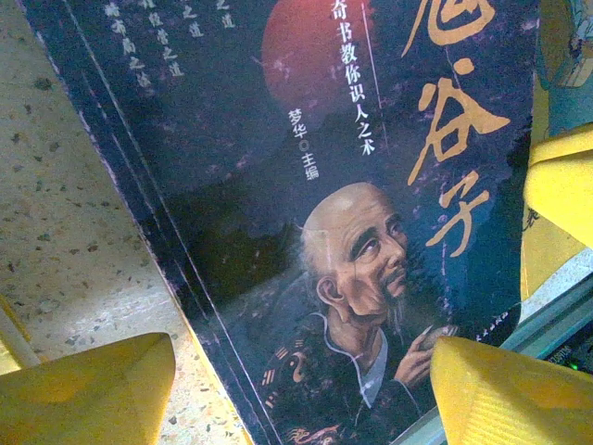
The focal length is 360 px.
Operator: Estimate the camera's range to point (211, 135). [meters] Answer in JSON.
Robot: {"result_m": 0.087}
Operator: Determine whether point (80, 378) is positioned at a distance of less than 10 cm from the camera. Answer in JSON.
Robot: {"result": true}
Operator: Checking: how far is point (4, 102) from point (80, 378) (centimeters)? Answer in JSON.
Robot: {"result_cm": 7.2}
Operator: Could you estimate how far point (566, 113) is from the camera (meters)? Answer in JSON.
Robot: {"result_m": 0.202}
